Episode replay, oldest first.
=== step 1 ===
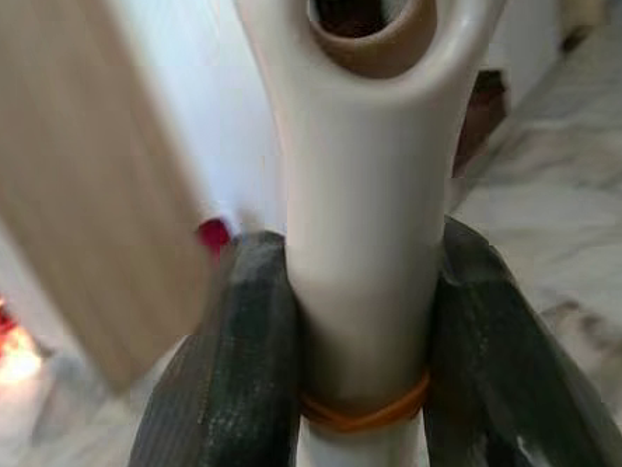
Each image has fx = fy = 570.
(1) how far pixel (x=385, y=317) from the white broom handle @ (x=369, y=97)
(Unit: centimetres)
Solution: 2.9 cm
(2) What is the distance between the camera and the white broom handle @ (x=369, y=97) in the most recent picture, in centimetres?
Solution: 5.9 cm
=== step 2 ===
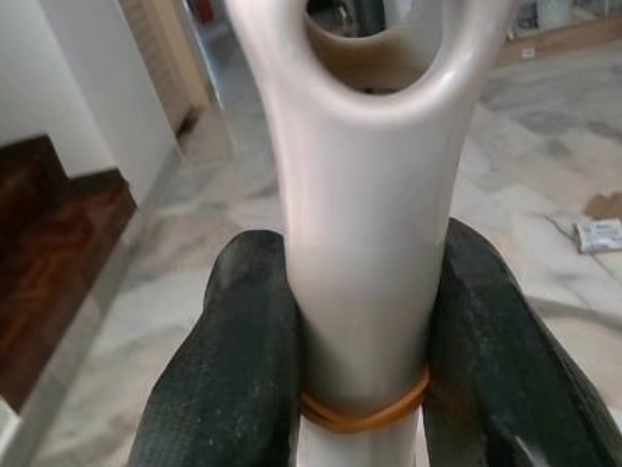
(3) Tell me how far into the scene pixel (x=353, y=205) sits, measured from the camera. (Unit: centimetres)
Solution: 6.4 cm
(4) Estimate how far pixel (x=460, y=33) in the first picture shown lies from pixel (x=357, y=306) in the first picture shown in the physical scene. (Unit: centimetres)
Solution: 3.4 cm
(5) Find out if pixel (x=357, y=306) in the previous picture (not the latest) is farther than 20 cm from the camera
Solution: no
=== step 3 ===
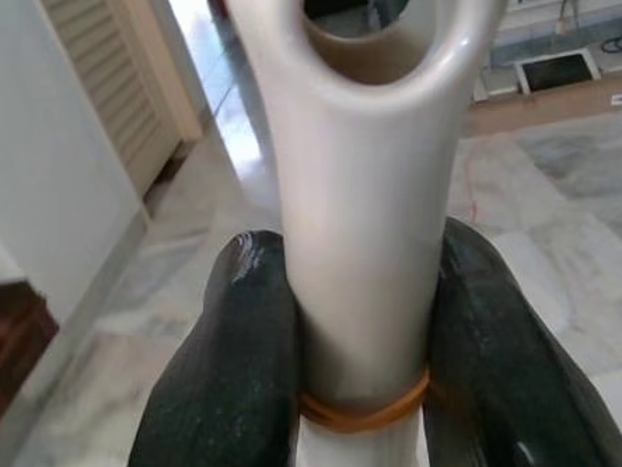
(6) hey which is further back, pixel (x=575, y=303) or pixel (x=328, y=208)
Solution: pixel (x=575, y=303)
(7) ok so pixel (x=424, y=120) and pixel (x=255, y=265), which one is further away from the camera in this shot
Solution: pixel (x=255, y=265)
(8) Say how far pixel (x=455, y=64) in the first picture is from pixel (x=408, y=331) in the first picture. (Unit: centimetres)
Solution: 3.5 cm
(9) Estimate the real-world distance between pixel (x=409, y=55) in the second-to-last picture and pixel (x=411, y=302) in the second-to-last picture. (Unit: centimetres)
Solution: 3.1 cm
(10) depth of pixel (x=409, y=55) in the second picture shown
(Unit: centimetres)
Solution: 6.9 cm
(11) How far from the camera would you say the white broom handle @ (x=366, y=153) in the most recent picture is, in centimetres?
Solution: 6.1 cm
